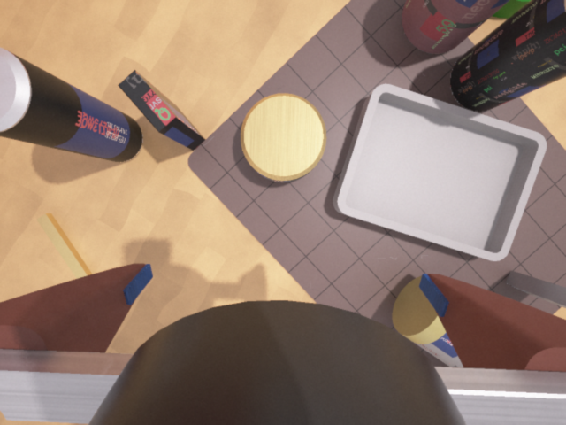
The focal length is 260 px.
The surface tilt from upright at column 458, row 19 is 0 deg.
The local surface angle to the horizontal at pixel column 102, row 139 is 90 deg.
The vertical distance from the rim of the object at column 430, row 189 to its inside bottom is 17 mm.
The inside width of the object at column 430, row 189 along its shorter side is 120 mm.
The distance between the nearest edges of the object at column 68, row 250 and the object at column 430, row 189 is 283 mm.
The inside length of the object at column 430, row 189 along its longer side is 169 mm.
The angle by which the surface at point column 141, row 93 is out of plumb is 90 deg.
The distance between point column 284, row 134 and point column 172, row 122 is 99 mm.
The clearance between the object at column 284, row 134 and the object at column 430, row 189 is 28 mm.
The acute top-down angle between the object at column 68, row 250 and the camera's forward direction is 35 deg.
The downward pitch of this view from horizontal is 87 deg.
